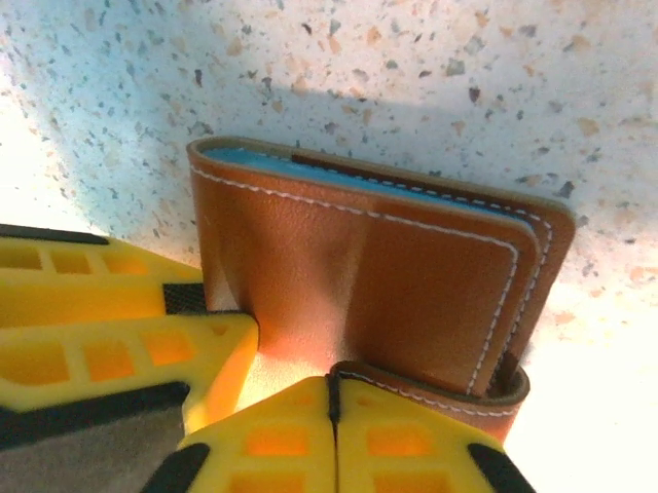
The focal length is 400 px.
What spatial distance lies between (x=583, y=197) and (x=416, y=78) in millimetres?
37

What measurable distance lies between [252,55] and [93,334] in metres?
0.063

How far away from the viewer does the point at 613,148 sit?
0.219 feet

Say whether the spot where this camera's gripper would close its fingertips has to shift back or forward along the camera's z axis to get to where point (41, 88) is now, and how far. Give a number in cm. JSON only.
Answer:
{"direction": "forward", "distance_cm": 1.9}

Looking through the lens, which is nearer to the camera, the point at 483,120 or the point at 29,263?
the point at 483,120

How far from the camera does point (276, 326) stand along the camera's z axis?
9.8cm

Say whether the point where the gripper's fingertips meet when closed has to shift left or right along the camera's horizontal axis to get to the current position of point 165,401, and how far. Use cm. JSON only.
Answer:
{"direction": "left", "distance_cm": 2.9}

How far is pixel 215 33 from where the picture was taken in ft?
0.275

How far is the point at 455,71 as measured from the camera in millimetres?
70

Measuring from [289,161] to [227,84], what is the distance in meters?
0.022

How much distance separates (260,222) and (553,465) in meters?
0.101

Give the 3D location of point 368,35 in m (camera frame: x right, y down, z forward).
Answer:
(0.007, -0.039, 0.073)

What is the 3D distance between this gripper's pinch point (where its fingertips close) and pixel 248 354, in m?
0.024

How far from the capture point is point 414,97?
0.075 m

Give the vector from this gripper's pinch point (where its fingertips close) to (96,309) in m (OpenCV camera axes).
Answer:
(-0.056, -0.021, 0.000)

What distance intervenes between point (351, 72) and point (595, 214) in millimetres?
53

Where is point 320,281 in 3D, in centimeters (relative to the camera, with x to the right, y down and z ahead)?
(-0.2, 0.7, 8.6)

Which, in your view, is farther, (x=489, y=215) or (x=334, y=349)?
(x=334, y=349)

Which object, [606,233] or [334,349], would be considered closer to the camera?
[606,233]

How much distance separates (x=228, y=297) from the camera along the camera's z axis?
0.102 m

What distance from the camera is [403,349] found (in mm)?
85

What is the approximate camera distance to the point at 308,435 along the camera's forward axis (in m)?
0.067

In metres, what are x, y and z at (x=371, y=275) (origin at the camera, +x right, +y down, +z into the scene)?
(0.008, 0.005, 0.080)

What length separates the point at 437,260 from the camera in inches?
2.88

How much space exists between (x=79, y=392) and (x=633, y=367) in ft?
0.350
